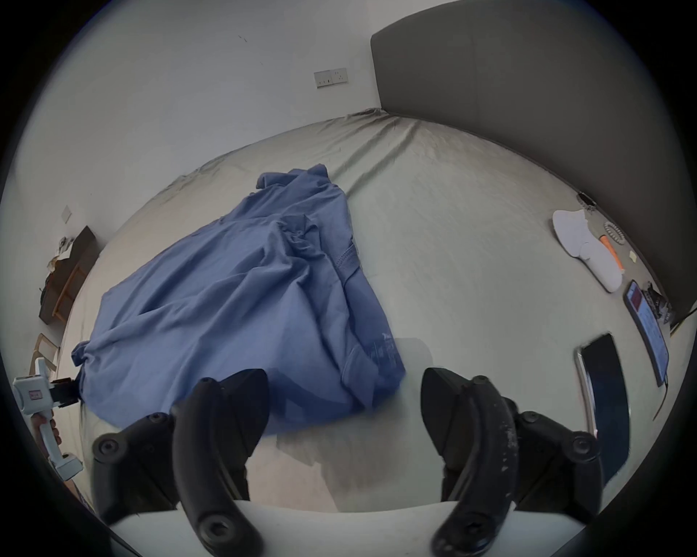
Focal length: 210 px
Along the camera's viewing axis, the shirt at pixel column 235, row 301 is 7.4 inches out.
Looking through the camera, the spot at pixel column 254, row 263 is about 8.9 inches away.
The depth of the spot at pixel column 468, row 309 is 6.0 inches.
